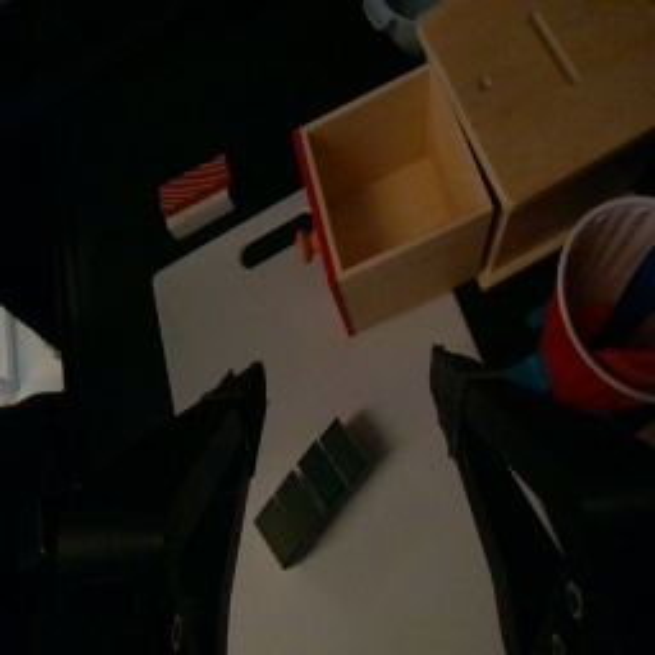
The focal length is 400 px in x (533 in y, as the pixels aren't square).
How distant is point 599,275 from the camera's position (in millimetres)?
282

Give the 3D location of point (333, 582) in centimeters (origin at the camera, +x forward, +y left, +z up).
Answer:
(30.0, -0.3, -14.4)

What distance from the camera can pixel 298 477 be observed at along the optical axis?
29.5 centimetres

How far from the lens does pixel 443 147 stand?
33.1cm

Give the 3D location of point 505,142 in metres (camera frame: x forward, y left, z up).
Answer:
(0.277, -0.122, 0.095)

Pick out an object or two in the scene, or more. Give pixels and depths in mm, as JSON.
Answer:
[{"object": "black block", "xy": [313, 487], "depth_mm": 291}]

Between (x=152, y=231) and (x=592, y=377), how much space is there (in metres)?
0.407

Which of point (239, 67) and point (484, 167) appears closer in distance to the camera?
point (484, 167)

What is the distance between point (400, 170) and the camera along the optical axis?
1.278ft

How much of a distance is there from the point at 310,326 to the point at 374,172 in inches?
4.97

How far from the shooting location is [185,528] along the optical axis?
0.255ft

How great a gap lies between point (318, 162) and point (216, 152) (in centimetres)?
15.9

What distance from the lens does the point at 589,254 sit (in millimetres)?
268

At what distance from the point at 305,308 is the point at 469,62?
20.0 cm

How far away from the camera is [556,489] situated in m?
0.078

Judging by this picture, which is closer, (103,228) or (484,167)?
(484,167)

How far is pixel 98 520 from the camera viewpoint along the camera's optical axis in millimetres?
71

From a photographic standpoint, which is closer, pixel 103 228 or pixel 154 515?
pixel 154 515
